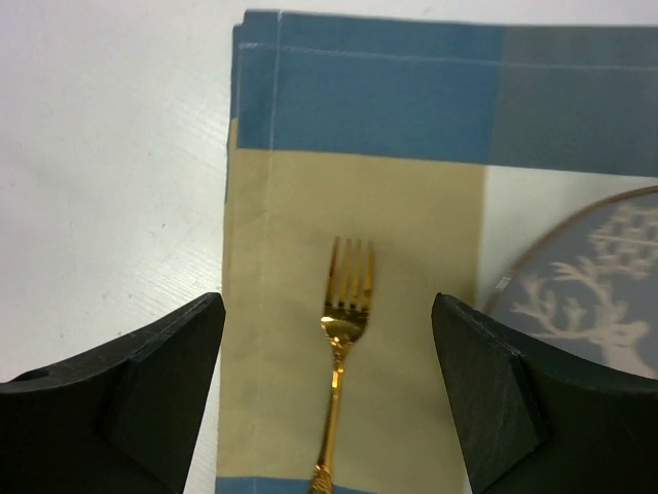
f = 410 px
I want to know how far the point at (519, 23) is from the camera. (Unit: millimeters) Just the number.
222

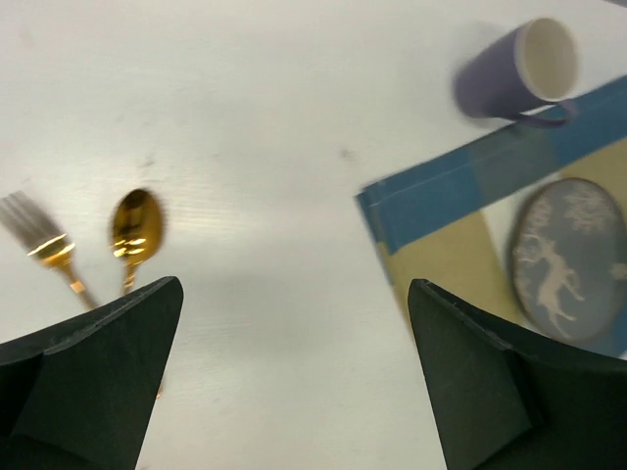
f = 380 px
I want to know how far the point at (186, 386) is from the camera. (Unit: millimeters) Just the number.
348

